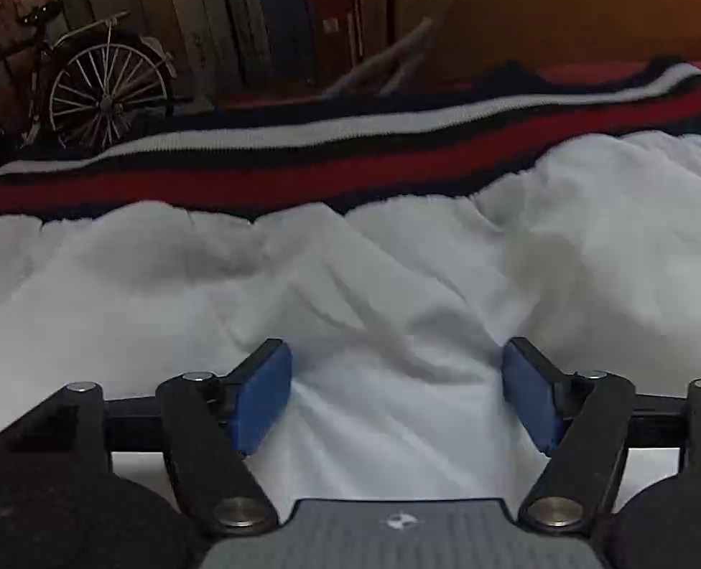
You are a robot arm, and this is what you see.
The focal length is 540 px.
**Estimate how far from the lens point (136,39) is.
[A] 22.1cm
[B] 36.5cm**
[A] 22.1cm

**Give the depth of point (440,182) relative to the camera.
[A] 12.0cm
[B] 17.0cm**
[B] 17.0cm

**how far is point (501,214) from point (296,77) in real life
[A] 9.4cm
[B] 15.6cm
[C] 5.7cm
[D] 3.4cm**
[B] 15.6cm

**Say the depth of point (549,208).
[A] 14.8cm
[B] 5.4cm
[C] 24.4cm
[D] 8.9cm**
[A] 14.8cm

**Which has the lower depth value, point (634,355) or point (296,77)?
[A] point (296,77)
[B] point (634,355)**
[B] point (634,355)

